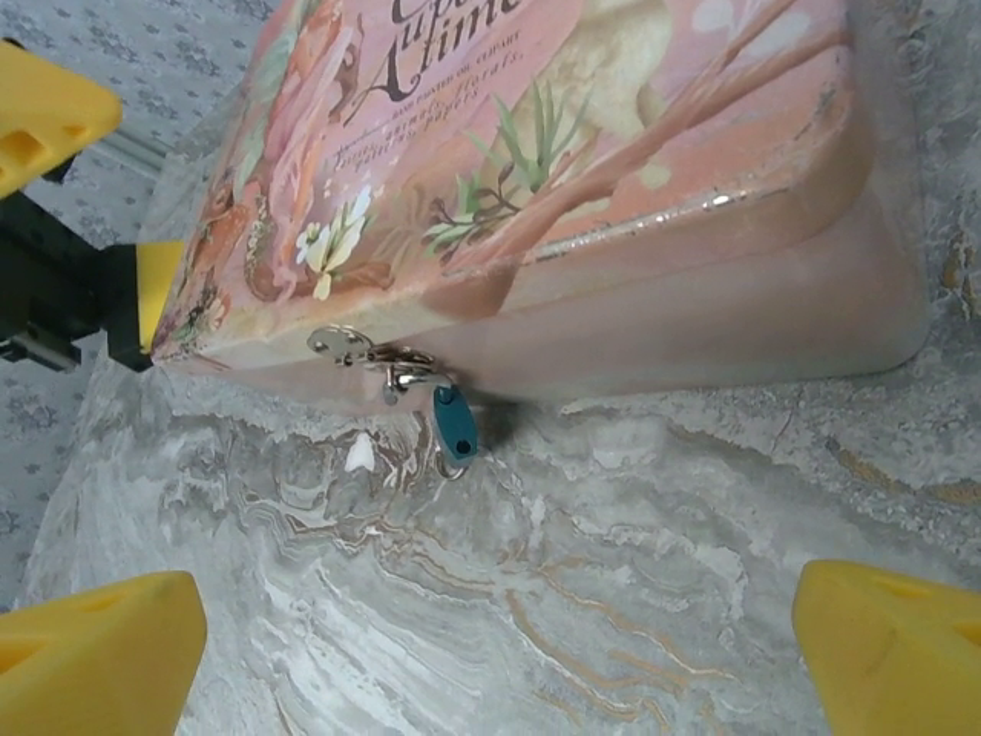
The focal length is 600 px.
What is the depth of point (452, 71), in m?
0.14
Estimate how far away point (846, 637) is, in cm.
8.2
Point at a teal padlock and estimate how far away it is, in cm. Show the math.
Pixel: (451, 410)
Edge pixels: (448, 386), (464, 467)
Size in the image = sqrt((464 - 448)^2 + (467 - 386)^2) = 83 px
Physical size ≈ 2.7 cm
Depth = focal length * physical size / size in the image = 600 * 2.7 / 83 = 19.5 cm
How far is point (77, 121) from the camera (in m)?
0.18
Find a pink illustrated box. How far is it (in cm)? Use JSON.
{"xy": [563, 198], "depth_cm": 10.4}
